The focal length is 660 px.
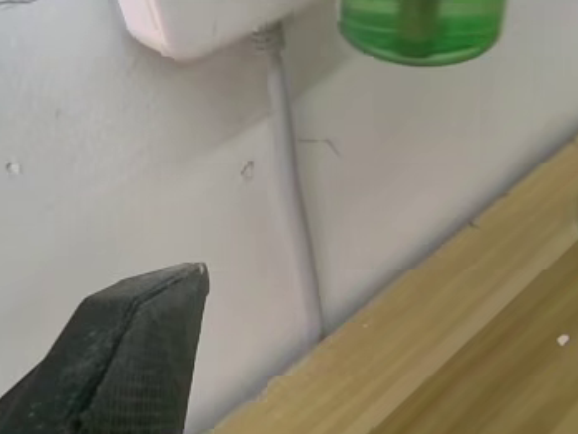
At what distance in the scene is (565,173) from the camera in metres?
0.382

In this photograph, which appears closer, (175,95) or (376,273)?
(175,95)

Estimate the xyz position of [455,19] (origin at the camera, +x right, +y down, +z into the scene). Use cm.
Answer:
(4.0, -4.7, 15.4)

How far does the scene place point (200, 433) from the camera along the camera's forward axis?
0.307 meters

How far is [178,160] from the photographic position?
0.228 metres

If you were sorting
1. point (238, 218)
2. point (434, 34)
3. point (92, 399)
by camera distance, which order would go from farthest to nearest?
point (238, 218)
point (434, 34)
point (92, 399)

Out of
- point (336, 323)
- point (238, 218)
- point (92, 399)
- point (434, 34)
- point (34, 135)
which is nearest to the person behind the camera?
point (92, 399)

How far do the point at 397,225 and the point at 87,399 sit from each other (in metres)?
0.275

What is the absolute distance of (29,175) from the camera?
0.655 ft

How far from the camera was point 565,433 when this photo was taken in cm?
26.9

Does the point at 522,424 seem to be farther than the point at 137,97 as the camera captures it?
Yes

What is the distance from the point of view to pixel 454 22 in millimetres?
155

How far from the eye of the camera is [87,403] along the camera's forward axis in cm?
6.8

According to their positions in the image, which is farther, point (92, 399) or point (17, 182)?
point (17, 182)

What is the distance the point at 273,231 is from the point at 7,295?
0.102 m

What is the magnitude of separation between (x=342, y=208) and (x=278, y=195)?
44mm

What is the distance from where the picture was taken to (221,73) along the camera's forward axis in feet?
0.726

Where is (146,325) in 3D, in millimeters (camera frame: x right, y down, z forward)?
(-17, 13, 82)

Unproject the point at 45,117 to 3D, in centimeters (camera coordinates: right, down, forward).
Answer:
(-6.8, -2.8, 19.5)

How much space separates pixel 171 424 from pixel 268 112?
0.543 feet

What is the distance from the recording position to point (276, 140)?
0.817 ft

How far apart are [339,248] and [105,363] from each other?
242 millimetres

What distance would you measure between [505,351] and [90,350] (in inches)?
10.47
